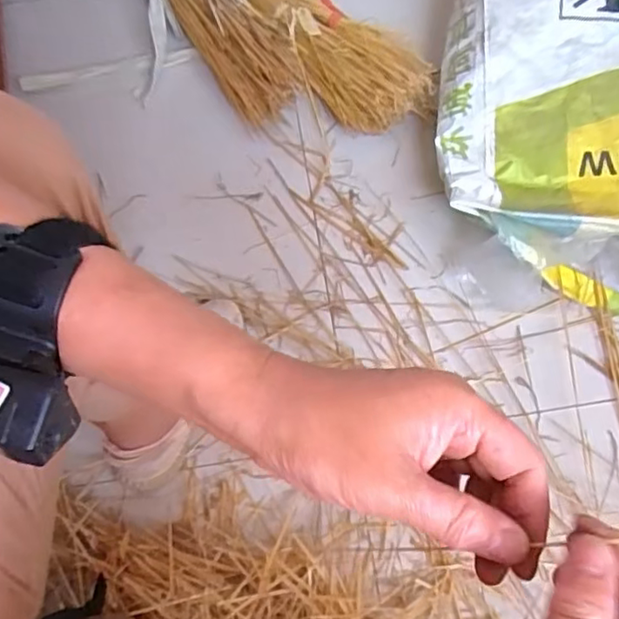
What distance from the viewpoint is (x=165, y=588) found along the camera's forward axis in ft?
1.904

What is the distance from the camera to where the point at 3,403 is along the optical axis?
238 mm

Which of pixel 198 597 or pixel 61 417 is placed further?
pixel 198 597

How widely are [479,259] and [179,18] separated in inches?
22.19

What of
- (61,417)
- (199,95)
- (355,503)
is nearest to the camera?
(355,503)

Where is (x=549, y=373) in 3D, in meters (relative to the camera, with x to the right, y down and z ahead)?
(0.285, 0.081, 0.714)

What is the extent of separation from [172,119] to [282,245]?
0.874 feet

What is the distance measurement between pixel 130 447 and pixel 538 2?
0.706 metres

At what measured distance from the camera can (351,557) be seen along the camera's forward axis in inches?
24.98

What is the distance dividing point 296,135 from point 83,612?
64.8 centimetres

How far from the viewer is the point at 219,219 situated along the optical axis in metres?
0.831

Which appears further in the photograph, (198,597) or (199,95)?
(199,95)

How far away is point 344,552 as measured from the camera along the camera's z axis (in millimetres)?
641

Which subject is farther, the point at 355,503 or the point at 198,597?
the point at 198,597

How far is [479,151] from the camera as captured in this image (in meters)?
0.750

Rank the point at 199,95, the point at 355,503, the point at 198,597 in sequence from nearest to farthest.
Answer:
1. the point at 355,503
2. the point at 198,597
3. the point at 199,95

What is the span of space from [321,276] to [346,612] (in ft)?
1.312

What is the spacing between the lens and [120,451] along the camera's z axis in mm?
621

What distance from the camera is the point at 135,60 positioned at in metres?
0.935

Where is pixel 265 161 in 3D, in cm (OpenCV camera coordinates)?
(-6.1, -19.9, 87.4)

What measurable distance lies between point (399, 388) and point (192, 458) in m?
0.516

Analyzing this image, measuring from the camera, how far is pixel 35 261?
246 millimetres

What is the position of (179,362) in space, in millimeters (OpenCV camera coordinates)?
(-51, 23, 244)
